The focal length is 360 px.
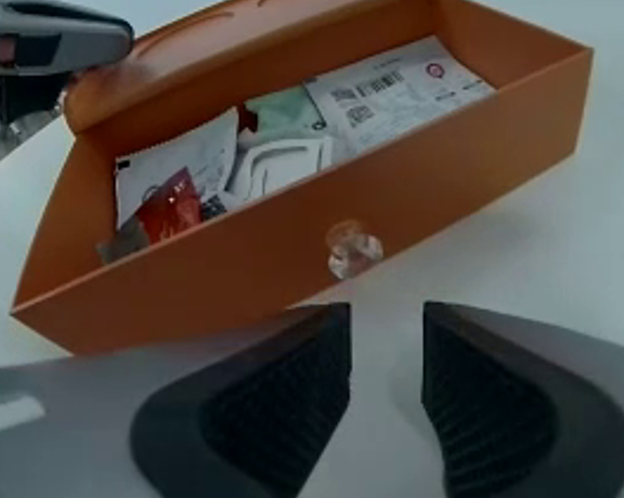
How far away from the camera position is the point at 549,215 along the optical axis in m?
0.147

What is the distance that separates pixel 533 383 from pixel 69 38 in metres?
0.273

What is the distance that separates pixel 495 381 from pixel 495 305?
7.3 cm

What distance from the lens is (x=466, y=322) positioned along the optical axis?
0.311 ft

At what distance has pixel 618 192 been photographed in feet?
0.439

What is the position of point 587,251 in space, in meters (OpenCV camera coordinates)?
(0.120, 0.008, 0.132)

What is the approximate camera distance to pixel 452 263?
0.156 m

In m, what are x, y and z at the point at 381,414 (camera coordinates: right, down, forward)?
(0.023, 0.062, 0.134)

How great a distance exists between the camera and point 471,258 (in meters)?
0.153

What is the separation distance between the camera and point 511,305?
0.137 metres

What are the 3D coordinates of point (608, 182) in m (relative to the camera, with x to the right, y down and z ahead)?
(0.147, -0.024, 0.139)

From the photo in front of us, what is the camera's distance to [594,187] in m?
0.142

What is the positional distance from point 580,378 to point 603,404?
1.0 cm

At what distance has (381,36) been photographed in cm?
20.6

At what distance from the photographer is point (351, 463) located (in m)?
0.128
